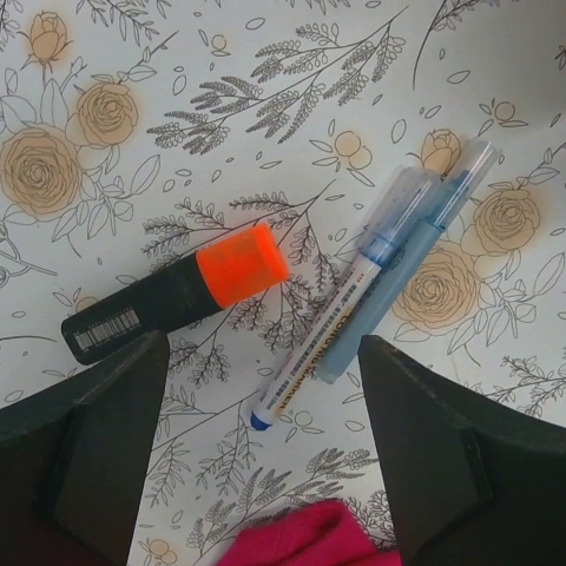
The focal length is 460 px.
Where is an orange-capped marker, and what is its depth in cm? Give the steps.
Position in the image: (241, 265)
Endpoints: (69, 346), (277, 248)
Size in pixels = sqrt((277 - 69)^2 + (346 - 248)^2) = 230 px
Real size ≈ 10.4 cm
Depth = focal length * real size / size in pixels = 460 * 10.4 / 230 = 20.8 cm
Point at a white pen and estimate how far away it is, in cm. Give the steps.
Position in the image: (406, 199)
Endpoints: (260, 429), (423, 171)
Size in pixels = sqrt((423 - 260)^2 + (429 - 171)^2) = 305 px
Real size ≈ 13.2 cm
Depth = focal length * real size / size in pixels = 460 * 13.2 / 305 = 19.9 cm
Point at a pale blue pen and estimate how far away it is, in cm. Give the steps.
Position in the image: (479, 158)
Endpoints: (318, 375), (486, 142)
Size in pixels = sqrt((486 - 318)^2 + (375 - 142)^2) = 287 px
Real size ≈ 11.8 cm
Depth = focal length * real size / size in pixels = 460 * 11.8 / 287 = 18.9 cm
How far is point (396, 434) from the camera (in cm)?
10.8
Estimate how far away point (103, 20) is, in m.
0.19
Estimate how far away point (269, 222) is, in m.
0.20
